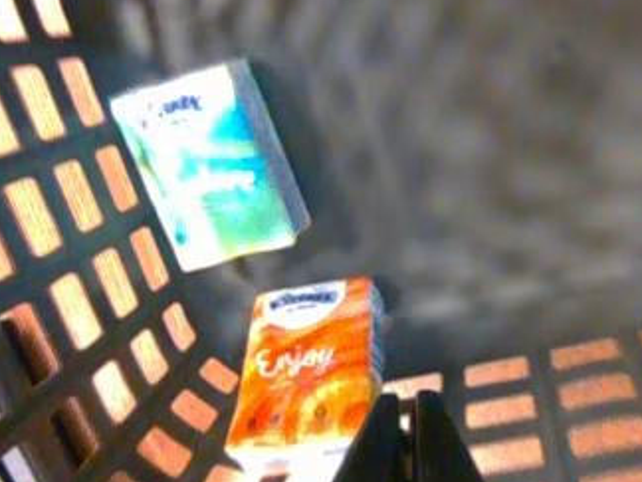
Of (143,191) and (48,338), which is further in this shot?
(143,191)

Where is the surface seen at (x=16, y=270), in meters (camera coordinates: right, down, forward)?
(-0.092, 0.009, 0.213)

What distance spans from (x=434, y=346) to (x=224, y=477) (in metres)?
0.096

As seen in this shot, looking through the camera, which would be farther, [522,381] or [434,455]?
[522,381]

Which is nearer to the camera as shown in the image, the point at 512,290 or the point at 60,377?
the point at 60,377

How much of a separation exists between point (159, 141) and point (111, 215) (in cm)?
3.2

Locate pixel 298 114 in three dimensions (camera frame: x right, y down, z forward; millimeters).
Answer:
(-8, -51, 258)

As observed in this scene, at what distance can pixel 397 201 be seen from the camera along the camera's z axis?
0.261 meters

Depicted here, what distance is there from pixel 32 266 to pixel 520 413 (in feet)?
0.545

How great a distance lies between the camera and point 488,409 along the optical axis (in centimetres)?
22.3

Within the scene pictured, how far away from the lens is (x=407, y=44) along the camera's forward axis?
0.238 metres

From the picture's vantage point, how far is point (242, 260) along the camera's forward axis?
28.4cm

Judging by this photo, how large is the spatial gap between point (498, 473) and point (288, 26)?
0.176m

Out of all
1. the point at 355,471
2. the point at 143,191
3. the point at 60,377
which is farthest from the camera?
the point at 143,191

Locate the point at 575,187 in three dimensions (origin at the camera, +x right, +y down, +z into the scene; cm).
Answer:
(10.0, -2.1, 24.0)

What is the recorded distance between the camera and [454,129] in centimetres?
24.5

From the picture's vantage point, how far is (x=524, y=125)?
0.779 ft

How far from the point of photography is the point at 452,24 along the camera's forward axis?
0.231m

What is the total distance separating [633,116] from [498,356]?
0.352 feet

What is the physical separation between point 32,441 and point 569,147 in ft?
0.666

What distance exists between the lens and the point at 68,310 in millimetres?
228

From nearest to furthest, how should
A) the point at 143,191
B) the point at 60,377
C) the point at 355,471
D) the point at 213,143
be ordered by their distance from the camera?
the point at 355,471 < the point at 60,377 < the point at 213,143 < the point at 143,191

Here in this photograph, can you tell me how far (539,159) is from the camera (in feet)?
0.788
